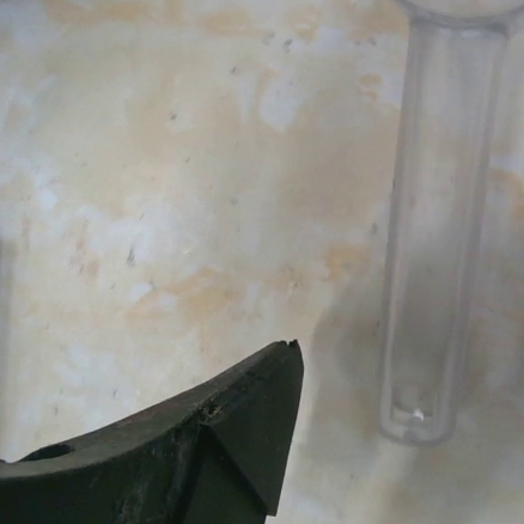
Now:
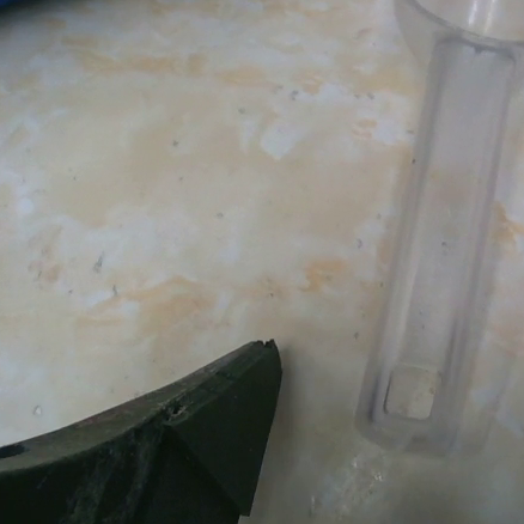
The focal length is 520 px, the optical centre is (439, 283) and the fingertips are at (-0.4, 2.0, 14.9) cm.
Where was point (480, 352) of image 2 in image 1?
[495, 338]
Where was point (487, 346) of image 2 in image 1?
[502, 332]
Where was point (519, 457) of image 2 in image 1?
out of view
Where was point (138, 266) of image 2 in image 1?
[167, 258]
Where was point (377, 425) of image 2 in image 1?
[386, 421]
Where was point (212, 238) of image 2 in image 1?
[230, 226]
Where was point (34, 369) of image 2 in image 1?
[103, 358]
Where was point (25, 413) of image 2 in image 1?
[107, 397]
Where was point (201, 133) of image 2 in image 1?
[197, 101]
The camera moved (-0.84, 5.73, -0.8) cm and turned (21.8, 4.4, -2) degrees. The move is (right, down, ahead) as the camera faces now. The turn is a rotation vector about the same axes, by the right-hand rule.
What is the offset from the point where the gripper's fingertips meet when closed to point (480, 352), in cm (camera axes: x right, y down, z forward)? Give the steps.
Match in image 1: (495, 338)
Lens distortion: small
With the camera's turn undone = (495, 338) rotated by (-21.8, -4.4, 2) degrees = (453, 558)
Shift in y = 558 − 352 = 206 px
Pixels from centre = 558 − 283 = 275 px
Depth = (focal length × move down − pixels from centre × move ahead) ÷ shift = (520 × 5.73 − 275 × (-0.8)) ÷ 206 = (2979.6 − (-220)) ÷ 206 = 3199.6 ÷ 206 = 15.5 cm
Right of the camera = (x − centre x) × depth ÷ focal length = (480 − 439) × 15.5 ÷ 520 = 1.2 cm
Down from the camera = (y − centre y) × depth ÷ focal length = (352 − 283) × 15.5 ÷ 520 = 2.1 cm
Offset = (right, down, depth) − fingertips = (1.2, 2.1, 15.5) − (-0.4, 2.0, 14.9) = (1.6, 0.1, 0.6) cm
Would closing now pinch that exact spot? yes
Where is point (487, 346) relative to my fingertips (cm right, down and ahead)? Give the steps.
Match in image 1: (502, 332)
Lens distortion: small
With the camera's turn undone = (502, 332) rotated by (-21.8, -4.4, 2) degrees = (461, 551)
Shift in y = 551 − 346 = 205 px
Pixels from centre = 551 − 283 = 268 px
Depth = (focal length × move down − pixels from centre × move ahead) ÷ shift = (520 × 5.73 − 268 × (-0.8)) ÷ 205 = (2979.6 − (-214.4)) ÷ 205 = 3194 ÷ 205 = 15.6 cm
Right of the camera = (x − centre x) × depth ÷ focal length = (487 − 439) × 15.6 ÷ 520 = 1.4 cm
Down from the camera = (y − centre y) × depth ÷ focal length = (346 − 283) × 15.6 ÷ 520 = 1.9 cm
Offset = (right, down, depth) − fingertips = (1.4, 1.9, 15.6) − (-0.4, 2.0, 14.9) = (1.8, -0.1, 0.7) cm
Would closing now pinch that exact spot? maybe
